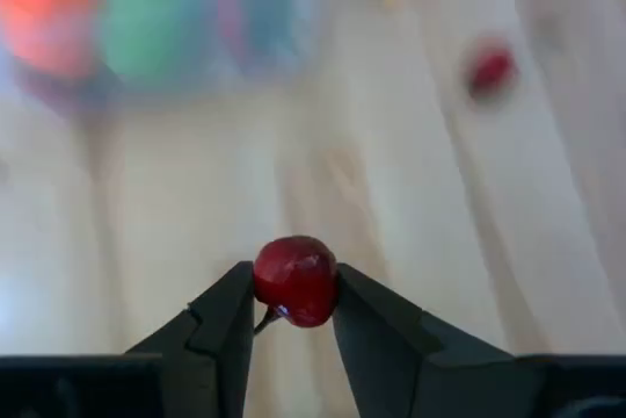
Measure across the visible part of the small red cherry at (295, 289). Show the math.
Actual span ≈ 2.3 cm
Edge pixels: (293, 236), (297, 325)
Apparent span = √((297 − 293)² + (325 − 236)²) = 89 px
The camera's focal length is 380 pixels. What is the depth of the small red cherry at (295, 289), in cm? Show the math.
Distance = focal length × actual span ÷ apparent span = 380 × 2.3 ÷ 89 = 9.8 cm
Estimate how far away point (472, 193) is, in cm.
17.5
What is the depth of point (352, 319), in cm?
8.5
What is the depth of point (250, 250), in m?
0.19
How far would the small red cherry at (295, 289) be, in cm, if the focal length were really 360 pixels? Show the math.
Distance = focal length × actual span ÷ apparent span = 360 × 2.3 ÷ 89 = 9.3 cm
